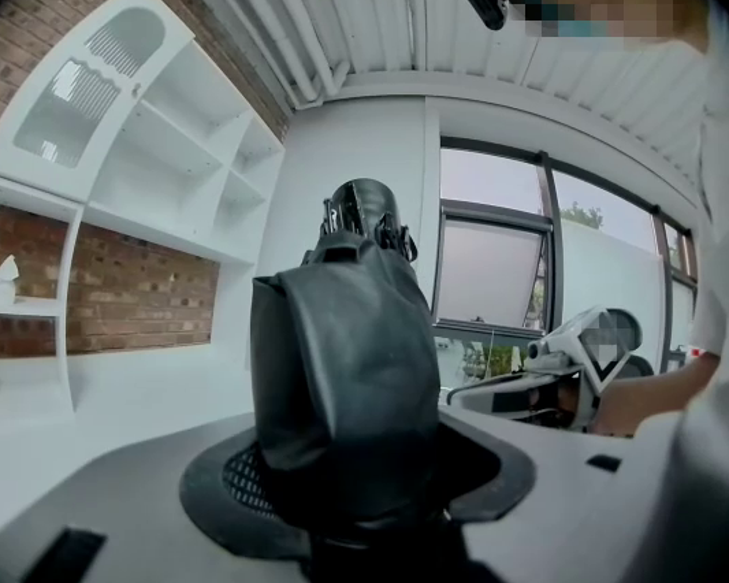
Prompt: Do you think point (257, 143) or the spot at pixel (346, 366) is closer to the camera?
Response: the spot at pixel (346, 366)

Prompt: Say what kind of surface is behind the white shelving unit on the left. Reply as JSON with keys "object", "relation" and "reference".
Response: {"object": "brick wall", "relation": "behind", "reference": "white shelving unit"}

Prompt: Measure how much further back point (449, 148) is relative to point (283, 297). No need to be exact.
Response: 143 cm

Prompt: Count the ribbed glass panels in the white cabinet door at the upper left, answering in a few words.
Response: two panels

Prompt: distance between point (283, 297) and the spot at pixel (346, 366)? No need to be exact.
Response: 3 cm

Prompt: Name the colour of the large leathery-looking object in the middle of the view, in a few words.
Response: black

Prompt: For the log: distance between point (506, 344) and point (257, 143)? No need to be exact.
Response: 188 cm

